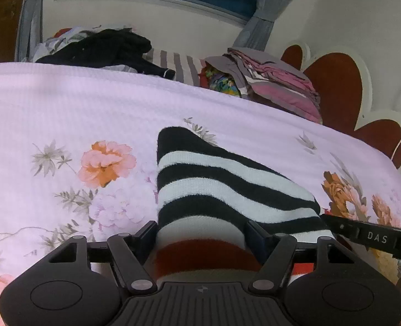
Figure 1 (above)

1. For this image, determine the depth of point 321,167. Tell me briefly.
It's roughly 13.0 inches from the lens.
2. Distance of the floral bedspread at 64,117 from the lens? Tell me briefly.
The depth is 8.3 inches.
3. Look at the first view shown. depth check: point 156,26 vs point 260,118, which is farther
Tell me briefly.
My answer is point 156,26.
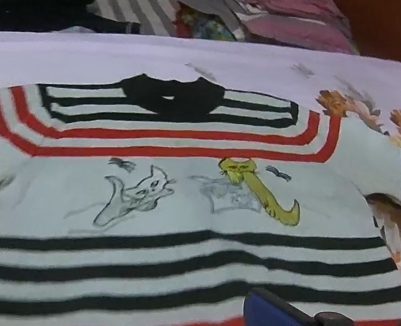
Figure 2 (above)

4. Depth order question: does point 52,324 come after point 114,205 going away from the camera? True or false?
false
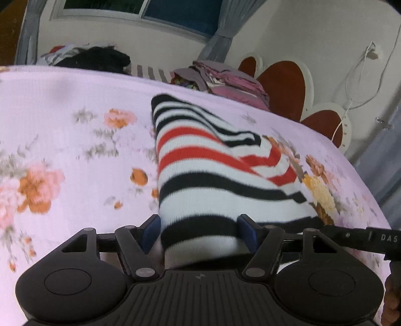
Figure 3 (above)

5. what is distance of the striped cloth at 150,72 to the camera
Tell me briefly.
Around 54.2 inches.
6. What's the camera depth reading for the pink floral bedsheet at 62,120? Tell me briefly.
Estimated at 8.7 inches.
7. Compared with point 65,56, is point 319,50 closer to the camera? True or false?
false
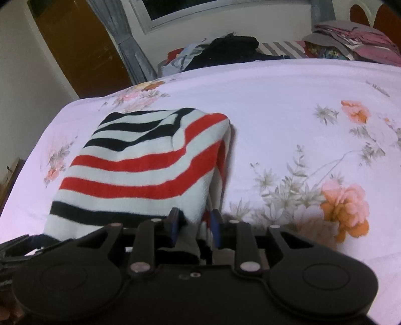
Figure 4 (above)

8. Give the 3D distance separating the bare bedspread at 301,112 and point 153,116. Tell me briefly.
Approximately 8.6 inches.
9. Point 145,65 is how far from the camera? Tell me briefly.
About 61.8 inches.
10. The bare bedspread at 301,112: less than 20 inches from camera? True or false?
true
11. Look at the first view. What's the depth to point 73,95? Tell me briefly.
The depth is 9.6 inches.
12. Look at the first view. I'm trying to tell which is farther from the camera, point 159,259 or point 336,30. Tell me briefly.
Point 336,30 is further.
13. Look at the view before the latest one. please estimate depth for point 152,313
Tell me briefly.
1.6 inches.
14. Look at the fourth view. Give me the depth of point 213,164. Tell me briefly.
Around 6.7 inches.
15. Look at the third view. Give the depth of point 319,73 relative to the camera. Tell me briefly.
Somewhere near 39.8 inches.
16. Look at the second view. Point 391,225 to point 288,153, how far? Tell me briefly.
I get 6.7 inches.
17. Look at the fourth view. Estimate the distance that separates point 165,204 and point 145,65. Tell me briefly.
About 71.8 inches, straight-line.
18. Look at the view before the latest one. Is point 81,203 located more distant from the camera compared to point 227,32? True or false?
false
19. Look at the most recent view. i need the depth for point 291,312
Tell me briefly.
The camera is 1.3 inches from point 291,312.
